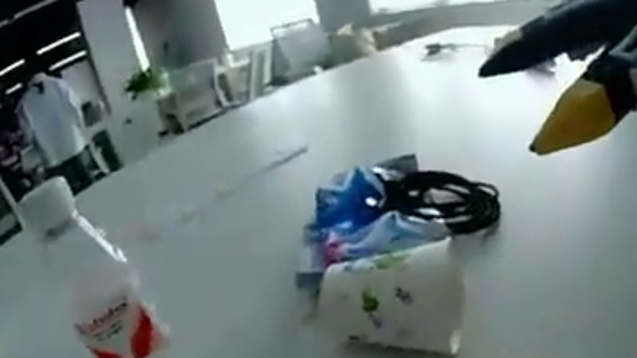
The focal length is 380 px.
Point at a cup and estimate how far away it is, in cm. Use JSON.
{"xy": [398, 298], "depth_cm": 20.8}
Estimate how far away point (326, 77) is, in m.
1.21
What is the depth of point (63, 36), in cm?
414.5
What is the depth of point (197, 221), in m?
0.50
